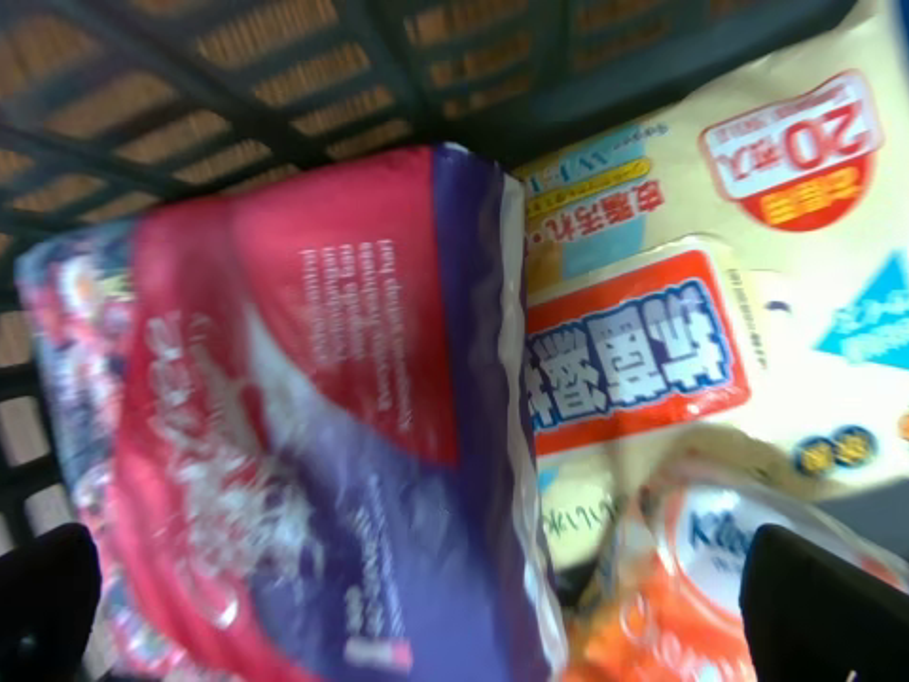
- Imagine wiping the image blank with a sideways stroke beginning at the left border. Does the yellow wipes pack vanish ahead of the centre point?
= no
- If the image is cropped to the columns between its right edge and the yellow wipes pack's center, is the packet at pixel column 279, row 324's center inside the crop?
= no
